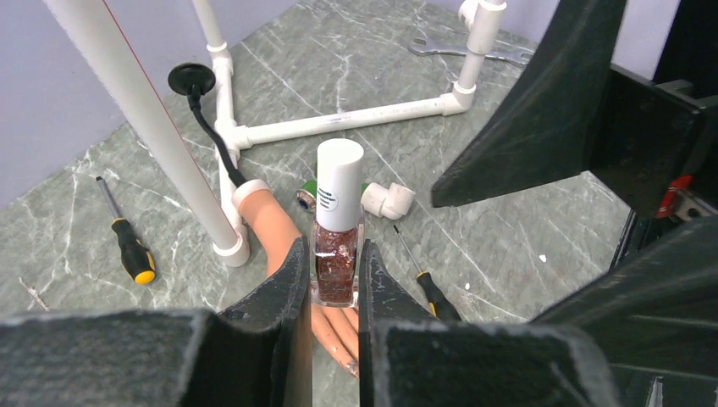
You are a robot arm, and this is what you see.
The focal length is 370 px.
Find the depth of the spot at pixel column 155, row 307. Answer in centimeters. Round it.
42 cm
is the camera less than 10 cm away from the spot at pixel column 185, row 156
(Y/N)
N
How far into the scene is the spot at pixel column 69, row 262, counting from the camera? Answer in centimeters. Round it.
45 cm
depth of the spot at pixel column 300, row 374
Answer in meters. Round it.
0.08 m
